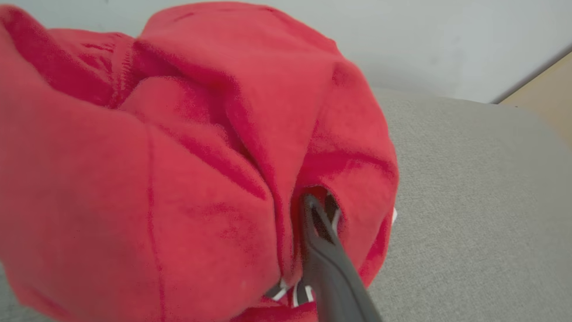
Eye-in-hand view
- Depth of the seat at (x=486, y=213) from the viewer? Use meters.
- 0.292 m
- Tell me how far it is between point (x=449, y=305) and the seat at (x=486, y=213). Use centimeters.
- 12.3 cm
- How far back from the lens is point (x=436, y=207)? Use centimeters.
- 26.9 cm
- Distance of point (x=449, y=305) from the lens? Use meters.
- 0.216 m
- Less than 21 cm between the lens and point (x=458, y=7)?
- No
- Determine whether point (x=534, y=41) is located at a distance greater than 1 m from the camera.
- No
